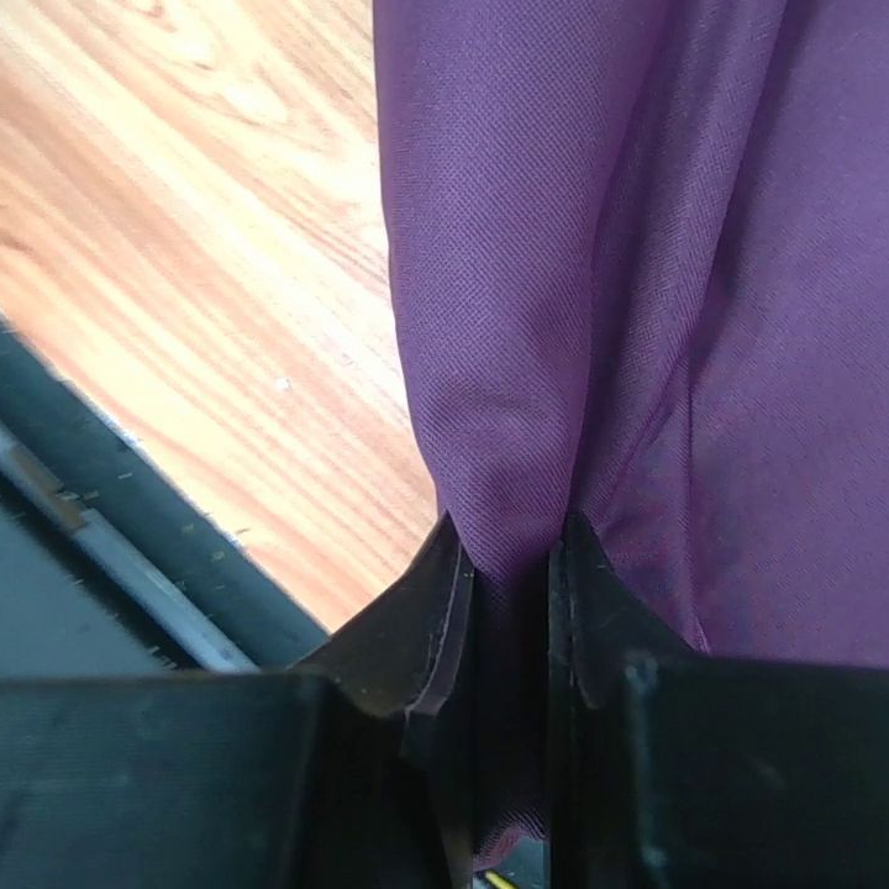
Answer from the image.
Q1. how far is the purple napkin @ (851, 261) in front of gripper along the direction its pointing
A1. Around 28 millimetres forward.

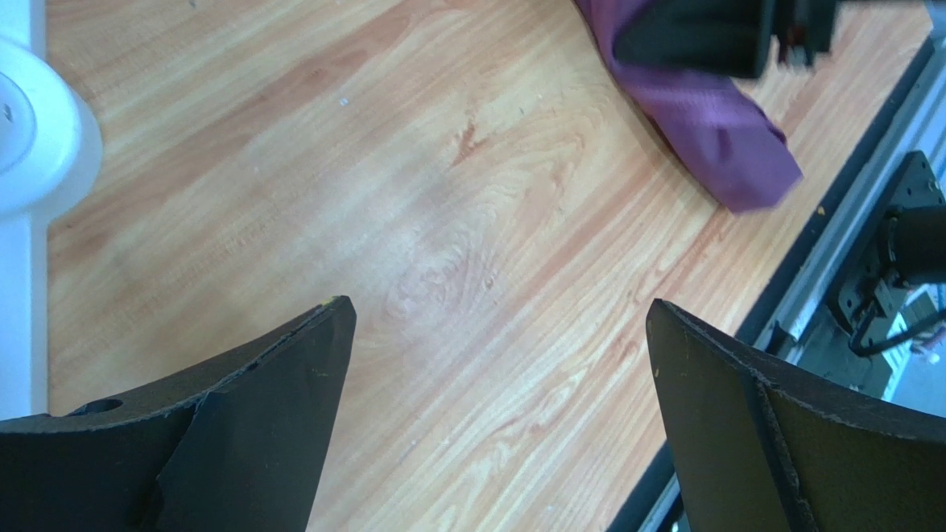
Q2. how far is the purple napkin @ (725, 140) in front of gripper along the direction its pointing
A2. Around 157 millimetres forward.

